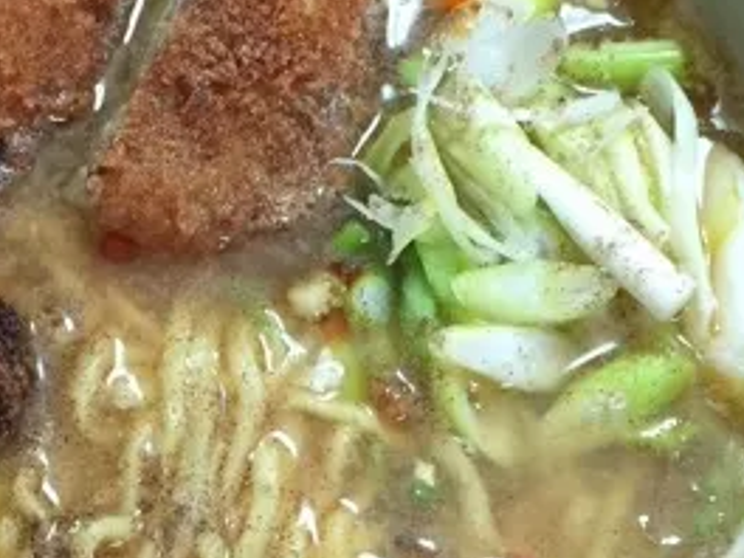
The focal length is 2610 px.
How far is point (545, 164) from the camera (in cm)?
37.2
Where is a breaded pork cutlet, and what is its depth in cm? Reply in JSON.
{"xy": [249, 71], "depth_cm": 37.7}
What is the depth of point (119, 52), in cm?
39.2
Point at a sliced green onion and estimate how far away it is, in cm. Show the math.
Position in the image: (610, 238)
Opposite edges: (519, 150), (680, 308)
Size in pixels = sqrt((680 - 519)^2 + (308 - 150)^2) = 226 px
Real size ≈ 3.2 cm
Depth = focal length * real size / size in pixels = 2610 * 3.2 / 226 = 37.0 cm
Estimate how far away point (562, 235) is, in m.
0.371
